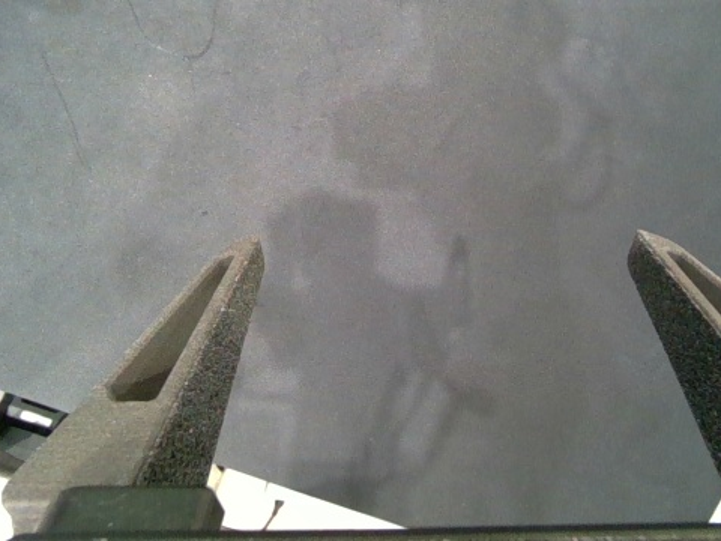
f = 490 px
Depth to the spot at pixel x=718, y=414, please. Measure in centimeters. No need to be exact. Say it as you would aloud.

Eight centimetres

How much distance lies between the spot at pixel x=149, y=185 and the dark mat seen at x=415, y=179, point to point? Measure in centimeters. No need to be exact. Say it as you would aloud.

Fifteen centimetres

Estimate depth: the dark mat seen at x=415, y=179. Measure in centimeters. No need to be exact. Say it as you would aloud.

Twenty-nine centimetres

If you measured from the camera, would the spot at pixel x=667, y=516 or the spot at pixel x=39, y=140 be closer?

The spot at pixel x=39, y=140

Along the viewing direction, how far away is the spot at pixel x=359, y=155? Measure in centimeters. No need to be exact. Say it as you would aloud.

Twenty-eight centimetres

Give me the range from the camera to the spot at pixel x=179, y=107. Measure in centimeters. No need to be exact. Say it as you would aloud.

Twenty-seven centimetres

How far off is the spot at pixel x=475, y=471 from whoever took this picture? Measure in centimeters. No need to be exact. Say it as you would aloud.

Thirty-two centimetres

